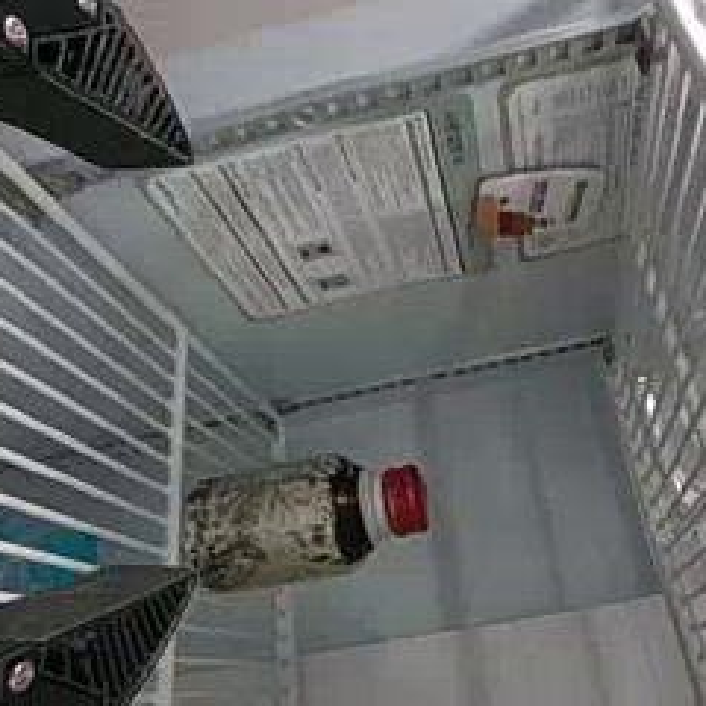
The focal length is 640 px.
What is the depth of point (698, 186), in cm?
24.6
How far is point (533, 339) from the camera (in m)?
0.490
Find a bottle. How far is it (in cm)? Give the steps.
Pixel: (286, 522)
Edge pixels: (186, 540), (424, 500)
Span in pixels = √((424 - 186)² + (540 - 500)²) = 241 px
Real span ≈ 12.8 cm
Depth = focal length · real span / span in pixels = 640 · 12.8 / 241 = 34.0 cm
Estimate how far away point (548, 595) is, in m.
0.459
